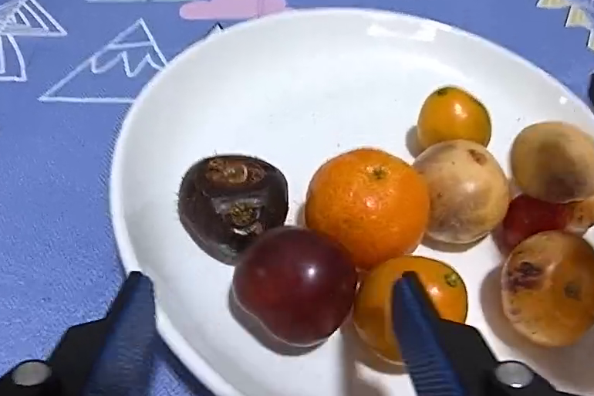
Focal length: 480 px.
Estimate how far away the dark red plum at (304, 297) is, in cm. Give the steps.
Real span ≈ 3.8 cm
Edge pixels: (250, 246), (337, 329)
Span in pixels = √((337 - 250)² + (329 - 246)²) = 120 px
Distance = focal length · real span / span in pixels = 480 · 3.8 / 120 = 15.2 cm
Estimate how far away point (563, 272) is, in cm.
14.2
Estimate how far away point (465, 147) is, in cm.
18.4
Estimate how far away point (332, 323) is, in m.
0.144
